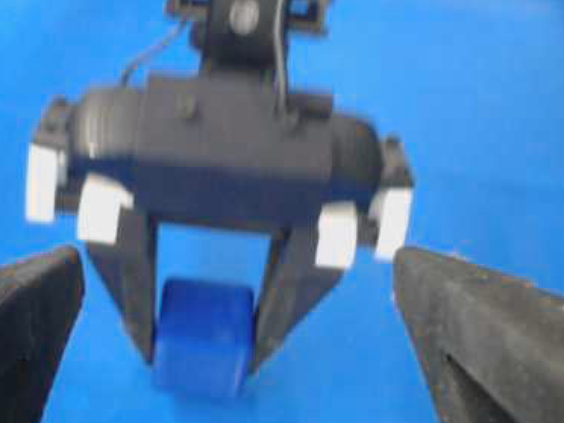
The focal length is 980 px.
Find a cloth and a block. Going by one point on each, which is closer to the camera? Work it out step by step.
Cloth: pixel (534, 125), depth ≈ 63.3 cm
Block: pixel (202, 337), depth ≈ 38.2 cm
Depths: 38.2 < 63.3
Closer: block
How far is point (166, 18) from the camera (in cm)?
65.9
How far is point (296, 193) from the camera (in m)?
0.300
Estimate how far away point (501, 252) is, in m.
0.550
